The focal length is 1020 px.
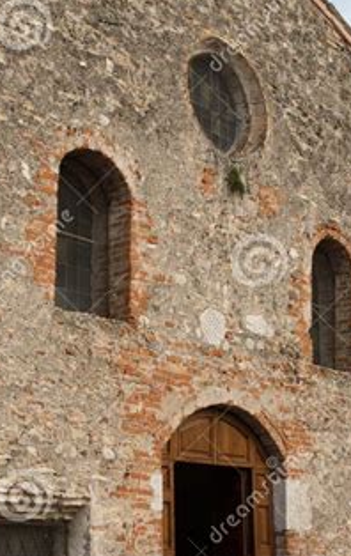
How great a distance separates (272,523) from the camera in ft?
33.1

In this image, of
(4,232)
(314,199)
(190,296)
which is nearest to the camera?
(4,232)

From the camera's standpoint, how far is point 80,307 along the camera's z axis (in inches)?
352

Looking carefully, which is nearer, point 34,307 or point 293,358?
point 34,307

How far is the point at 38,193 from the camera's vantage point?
27.0ft

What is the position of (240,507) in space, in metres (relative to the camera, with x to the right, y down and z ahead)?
(0.64, 2.26, 9.96)

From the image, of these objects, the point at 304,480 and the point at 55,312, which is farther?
the point at 304,480

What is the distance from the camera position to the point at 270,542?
32.8ft

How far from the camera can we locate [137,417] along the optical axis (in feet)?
28.4

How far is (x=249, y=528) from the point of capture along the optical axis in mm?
9950

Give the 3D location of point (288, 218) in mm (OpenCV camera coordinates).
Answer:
(1179, -611, 10931)

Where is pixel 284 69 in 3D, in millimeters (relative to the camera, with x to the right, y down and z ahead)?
(1177, -2237, 11490)

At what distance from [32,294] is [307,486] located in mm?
3961

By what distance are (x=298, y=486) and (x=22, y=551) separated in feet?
11.5

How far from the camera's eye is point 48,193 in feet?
27.3

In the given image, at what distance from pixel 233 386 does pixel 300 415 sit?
1.11 m

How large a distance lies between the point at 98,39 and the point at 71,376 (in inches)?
119

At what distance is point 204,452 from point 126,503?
1339mm

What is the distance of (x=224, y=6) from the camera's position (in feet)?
35.6

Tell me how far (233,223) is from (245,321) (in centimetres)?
96

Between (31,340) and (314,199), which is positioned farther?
(314,199)

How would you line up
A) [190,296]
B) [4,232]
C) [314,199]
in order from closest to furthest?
[4,232]
[190,296]
[314,199]

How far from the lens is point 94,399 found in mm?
8291
